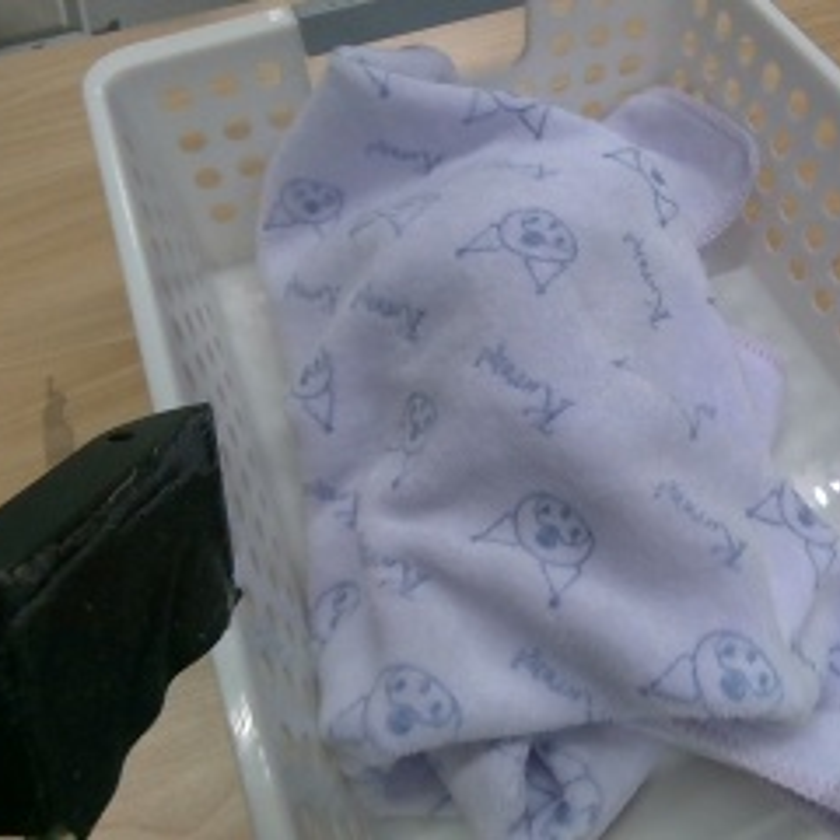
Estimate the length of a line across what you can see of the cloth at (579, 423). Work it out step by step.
Actual size: about 20.0 cm
Endpoints: (537, 102), (629, 796)
Size in pixels = sqrt((629 - 537)^2 + (796 - 102)^2) = 700 px
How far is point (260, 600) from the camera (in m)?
0.168
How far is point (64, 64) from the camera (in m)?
0.352
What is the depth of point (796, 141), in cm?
24.8
